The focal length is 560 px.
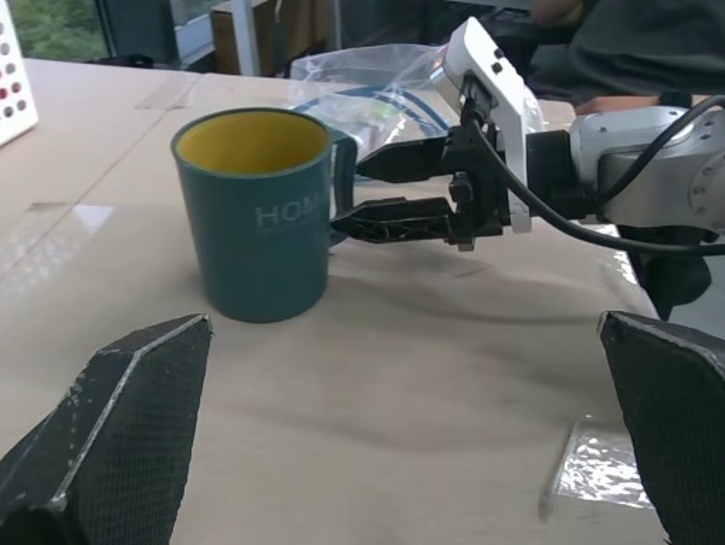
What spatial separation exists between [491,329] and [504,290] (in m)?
0.037

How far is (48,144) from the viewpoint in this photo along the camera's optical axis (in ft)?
1.555

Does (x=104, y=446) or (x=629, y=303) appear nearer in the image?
(x=104, y=446)

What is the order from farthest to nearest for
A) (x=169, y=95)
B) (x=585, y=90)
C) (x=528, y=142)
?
(x=585, y=90) → (x=169, y=95) → (x=528, y=142)

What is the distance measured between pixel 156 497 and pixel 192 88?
22.08 inches

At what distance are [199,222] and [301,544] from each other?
0.157 meters

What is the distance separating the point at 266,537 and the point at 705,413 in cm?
18.2

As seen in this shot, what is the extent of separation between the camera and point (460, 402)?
268 mm

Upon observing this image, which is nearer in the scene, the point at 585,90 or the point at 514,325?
the point at 514,325

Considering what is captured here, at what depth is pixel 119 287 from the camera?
13.08 inches

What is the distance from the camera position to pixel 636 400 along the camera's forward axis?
87 mm

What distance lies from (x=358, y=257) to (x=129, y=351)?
0.941 feet

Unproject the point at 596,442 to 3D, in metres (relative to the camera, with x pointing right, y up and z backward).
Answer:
(0.105, -0.077, -0.251)

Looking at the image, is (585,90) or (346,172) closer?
(346,172)

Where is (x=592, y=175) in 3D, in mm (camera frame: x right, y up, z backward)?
(114, 48, -284)

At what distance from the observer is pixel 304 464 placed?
237 mm

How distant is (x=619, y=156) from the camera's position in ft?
0.900

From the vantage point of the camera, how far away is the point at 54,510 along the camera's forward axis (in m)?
0.054

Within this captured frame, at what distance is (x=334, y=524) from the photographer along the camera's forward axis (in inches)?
8.49

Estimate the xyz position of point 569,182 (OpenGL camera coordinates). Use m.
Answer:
(0.105, 0.045, -0.289)

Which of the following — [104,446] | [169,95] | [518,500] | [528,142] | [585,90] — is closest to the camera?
[104,446]

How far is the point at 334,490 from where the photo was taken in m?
0.228

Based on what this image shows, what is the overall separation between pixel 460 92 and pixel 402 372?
13.9cm
